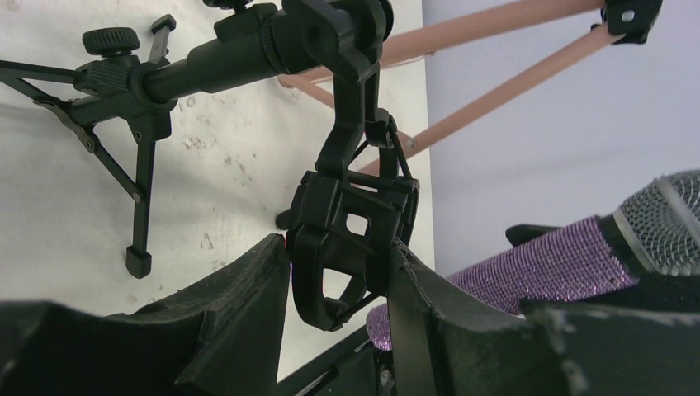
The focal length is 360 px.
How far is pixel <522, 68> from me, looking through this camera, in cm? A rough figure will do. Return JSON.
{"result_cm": 79}
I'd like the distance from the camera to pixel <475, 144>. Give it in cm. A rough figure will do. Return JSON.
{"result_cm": 84}
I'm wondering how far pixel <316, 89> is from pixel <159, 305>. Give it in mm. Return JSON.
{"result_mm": 271}
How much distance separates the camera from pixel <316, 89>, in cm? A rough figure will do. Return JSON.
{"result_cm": 32}
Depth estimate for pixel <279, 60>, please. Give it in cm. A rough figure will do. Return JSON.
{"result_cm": 13}
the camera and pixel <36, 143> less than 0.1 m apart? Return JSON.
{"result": false}
